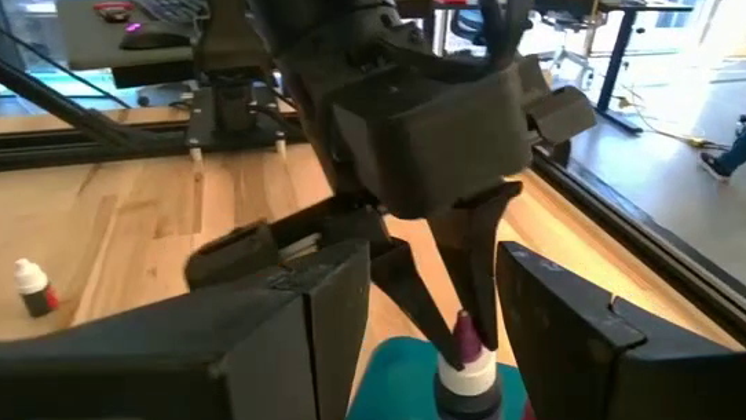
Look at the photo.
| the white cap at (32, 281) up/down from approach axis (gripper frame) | 12.9 centimeters down |
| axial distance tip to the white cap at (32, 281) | 18.4 centimeters |
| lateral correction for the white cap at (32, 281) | Left |
